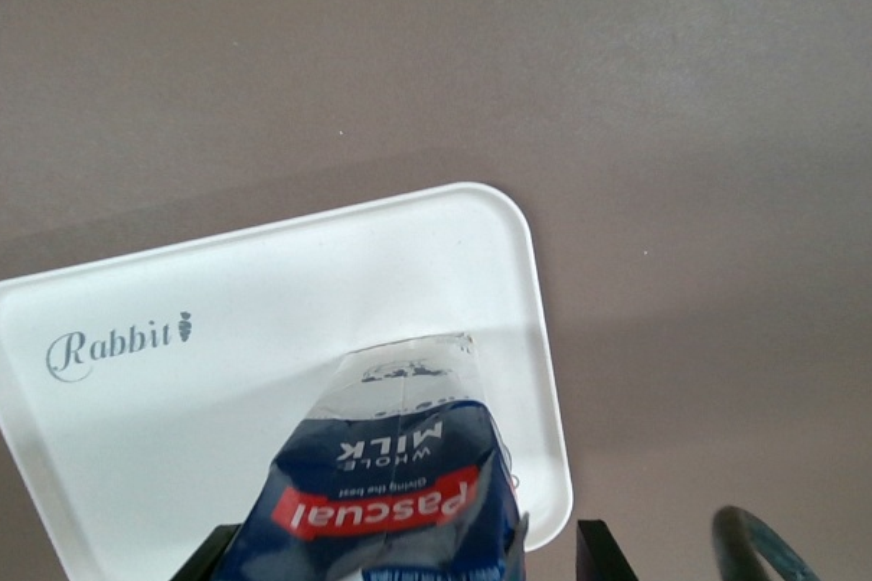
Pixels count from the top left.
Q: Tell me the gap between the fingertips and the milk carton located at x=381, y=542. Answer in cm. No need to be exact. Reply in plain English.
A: Straight-line range from the fingertips to the milk carton located at x=381, y=542: 5 centimeters.
